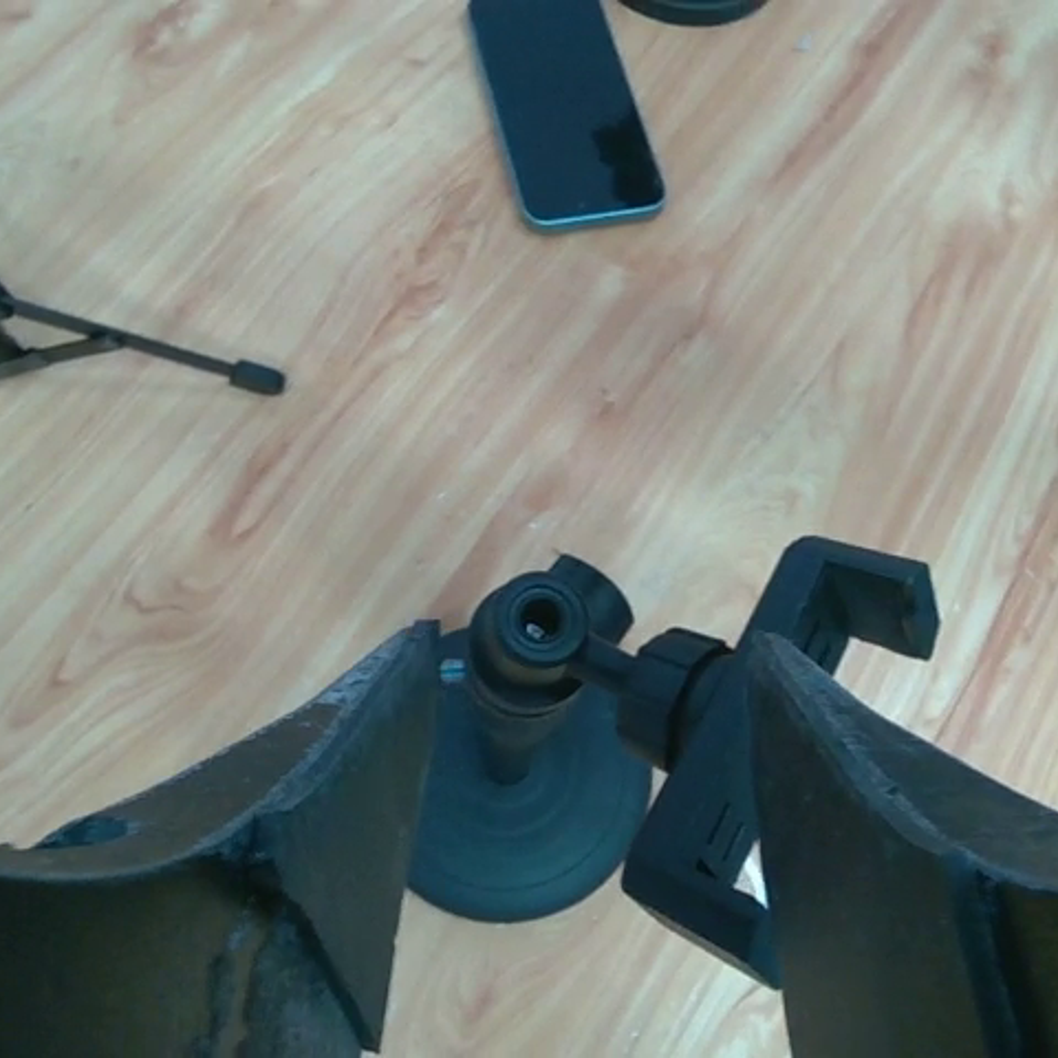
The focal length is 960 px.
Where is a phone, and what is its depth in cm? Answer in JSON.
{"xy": [571, 133], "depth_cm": 46.2}
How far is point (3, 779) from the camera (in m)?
0.353
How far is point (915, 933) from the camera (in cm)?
7.4
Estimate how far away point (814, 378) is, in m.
0.440
